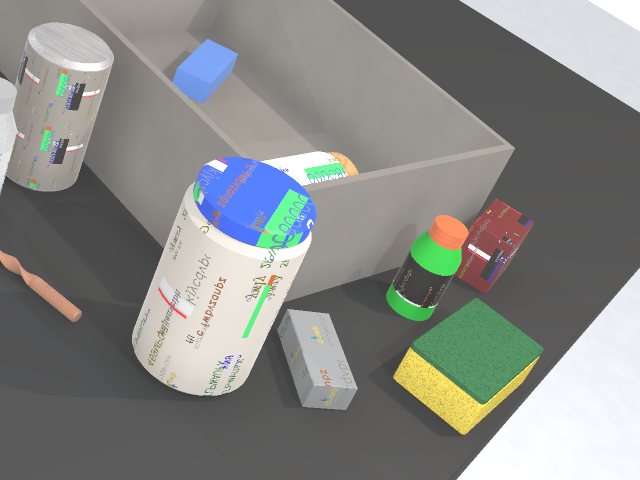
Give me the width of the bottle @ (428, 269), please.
For the bottle @ (428, 269), the width is 0.042 metres.
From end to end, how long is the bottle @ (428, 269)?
Along its longest axis, the bottle @ (428, 269) measures 0.094 metres.
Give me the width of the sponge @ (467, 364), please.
The breadth of the sponge @ (467, 364) is about 0.082 metres.
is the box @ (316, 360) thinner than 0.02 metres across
no
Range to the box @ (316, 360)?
The camera's distance to the box @ (316, 360) comes out to 0.807 metres.
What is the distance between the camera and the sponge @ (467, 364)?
The camera sees the sponge @ (467, 364) at a depth of 0.846 metres.
